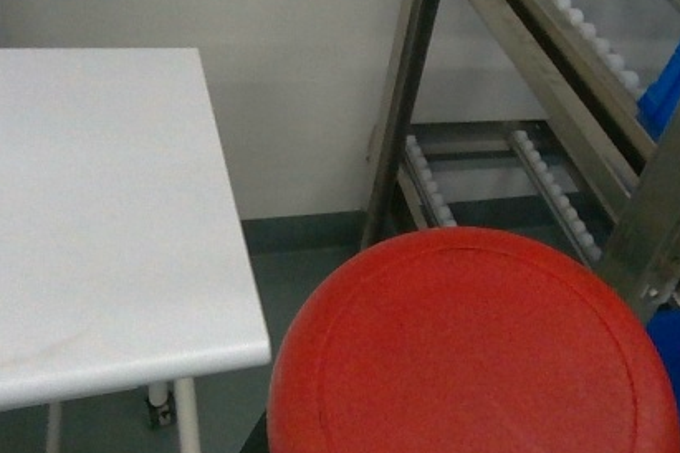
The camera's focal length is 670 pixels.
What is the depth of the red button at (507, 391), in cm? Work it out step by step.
Real size ≈ 3.9 cm
Opposite edges: (270, 391), (672, 391)
Size in pixels = 672 - 270 = 402 px
Distance = focal length × real size / size in pixels = 670 × 3.9 / 402 = 6.5 cm
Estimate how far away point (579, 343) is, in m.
0.064
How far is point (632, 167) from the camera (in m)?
0.747
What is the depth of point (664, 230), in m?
0.633
